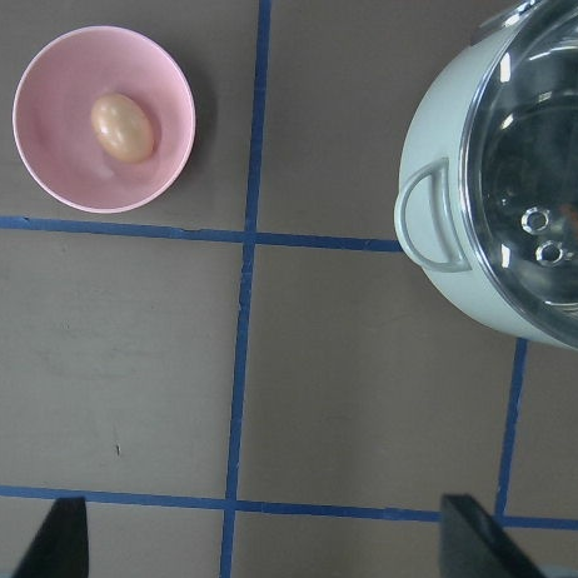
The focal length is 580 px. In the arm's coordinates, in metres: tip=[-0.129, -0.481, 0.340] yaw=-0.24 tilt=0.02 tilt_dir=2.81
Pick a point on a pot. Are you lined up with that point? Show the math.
Pot: pixel (449, 164)
Where the gripper would land: (236, 327)
Error right in the image ≈ 0.130 m
Error up in the image ≈ 0.120 m
Image right, in the arm's axes = (cos(yaw), sin(yaw)) = (cos(-0.24), sin(-0.24)) = (0.971, -0.238)
Image up, in the arm's axes = (-sin(yaw), cos(yaw)) = (0.238, 0.971)
Move = error right × image right + error up × image up = 0.130 × (0.971, -0.238) + 0.120 × (0.238, 0.971) = (0.155, 0.086) m
Target = tip + move = (-0.129, -0.481) + (0.155, 0.086) = (0.026, -0.395) m
Distance to move = √(0.155² + 0.086²) = 0.177 m
Lined up (within 0.02 m)? 0.177 ≥ 0.02, so no
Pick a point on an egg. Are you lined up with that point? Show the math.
Egg: pixel (121, 125)
Where the gripper would land: (236, 327)
Error right in the image ≈ -0.091 m
Error up in the image ≈ 0.167 m
Image right, in the arm's axes = (cos(yaw), sin(yaw)) = (cos(-0.24), sin(-0.24)) = (0.971, -0.238)
Image up, in the arm's axes = (-sin(yaw), cos(yaw)) = (0.238, 0.971)
Move = error right × image right + error up × image up = -0.091 × (0.971, -0.238) + 0.167 × (0.238, 0.971) = (-0.049, 0.184) m
Target = tip + move = (-0.129, -0.481) + (-0.049, 0.184) = (-0.178, -0.297) m
Distance to move = √((-0.049)² + 0.184²) = 0.190 m
Lined up (within 0.02 m)? 0.190 ≥ 0.02, so no
